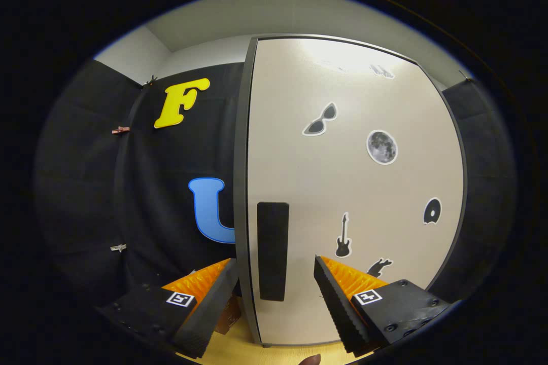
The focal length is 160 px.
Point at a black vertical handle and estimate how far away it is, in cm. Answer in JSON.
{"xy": [273, 212], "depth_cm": 16.8}
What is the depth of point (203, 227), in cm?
58.0
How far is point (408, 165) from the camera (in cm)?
15.3
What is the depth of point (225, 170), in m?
0.606
